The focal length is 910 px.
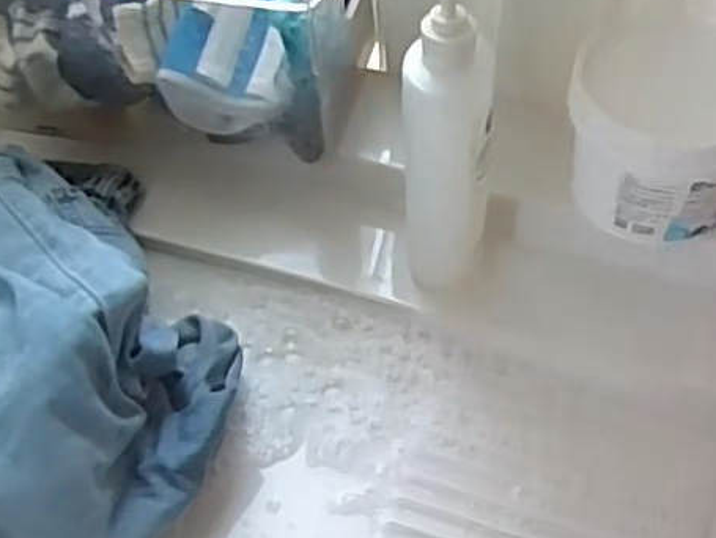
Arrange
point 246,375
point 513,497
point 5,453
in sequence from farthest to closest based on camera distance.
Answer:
point 246,375, point 513,497, point 5,453

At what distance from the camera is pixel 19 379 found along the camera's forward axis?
0.492 m

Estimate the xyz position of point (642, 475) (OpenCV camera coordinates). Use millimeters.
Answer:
(178, 129, 555)

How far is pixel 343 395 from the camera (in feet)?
1.972

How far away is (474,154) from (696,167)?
0.134 m

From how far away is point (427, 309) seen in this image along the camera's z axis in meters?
0.631

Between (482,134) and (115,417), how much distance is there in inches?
10.30

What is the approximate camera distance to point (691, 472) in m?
0.555

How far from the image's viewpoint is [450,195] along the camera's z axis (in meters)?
0.564

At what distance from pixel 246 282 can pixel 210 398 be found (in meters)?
0.137

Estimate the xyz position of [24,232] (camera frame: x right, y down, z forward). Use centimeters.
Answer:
(-21.1, -2.3, 60.6)

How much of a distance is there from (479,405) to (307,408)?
4.38 inches

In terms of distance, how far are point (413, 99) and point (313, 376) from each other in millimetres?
199

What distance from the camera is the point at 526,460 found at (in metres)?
0.560

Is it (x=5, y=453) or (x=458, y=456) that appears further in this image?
(x=458, y=456)

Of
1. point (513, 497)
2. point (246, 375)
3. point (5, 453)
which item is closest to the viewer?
point (5, 453)

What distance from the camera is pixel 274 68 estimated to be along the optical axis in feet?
2.142

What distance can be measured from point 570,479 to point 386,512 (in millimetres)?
115

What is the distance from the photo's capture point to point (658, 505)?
541 millimetres

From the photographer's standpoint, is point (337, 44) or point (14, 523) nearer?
point (14, 523)

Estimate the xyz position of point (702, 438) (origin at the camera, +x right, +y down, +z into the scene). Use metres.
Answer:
(0.222, 0.109, 0.569)

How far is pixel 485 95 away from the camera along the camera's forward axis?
1.734 feet

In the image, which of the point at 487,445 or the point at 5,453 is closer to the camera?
the point at 5,453
